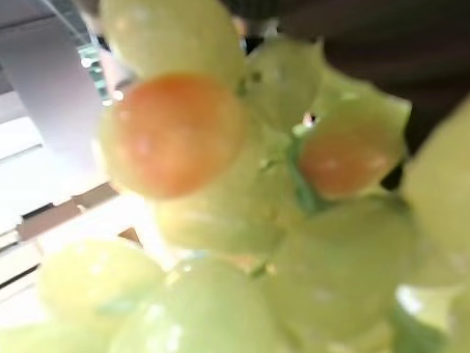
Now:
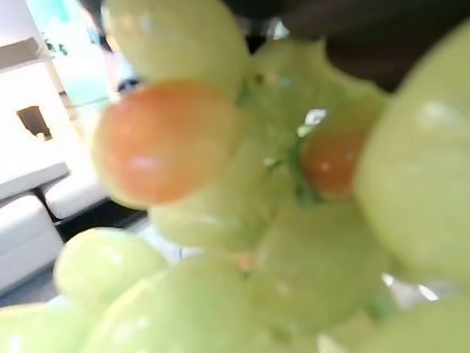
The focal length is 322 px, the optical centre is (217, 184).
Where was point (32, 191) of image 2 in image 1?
hidden
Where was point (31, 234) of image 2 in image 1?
out of view
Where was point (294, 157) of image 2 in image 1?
moved
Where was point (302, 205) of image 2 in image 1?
moved
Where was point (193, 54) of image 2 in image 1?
moved
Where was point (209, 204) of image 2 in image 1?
moved
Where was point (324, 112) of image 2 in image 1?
moved
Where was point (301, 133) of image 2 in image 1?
moved
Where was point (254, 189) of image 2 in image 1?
moved
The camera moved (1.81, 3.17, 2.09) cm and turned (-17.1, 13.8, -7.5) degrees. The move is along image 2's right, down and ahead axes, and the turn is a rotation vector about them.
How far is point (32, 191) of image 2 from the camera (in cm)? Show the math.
Same point in image 1: hidden, so can't triangulate
Estimated depth ≈ 143.8 cm
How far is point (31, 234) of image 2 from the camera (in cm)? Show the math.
Same point in image 1: out of view, so can't triangulate
Estimated depth ≈ 132.8 cm
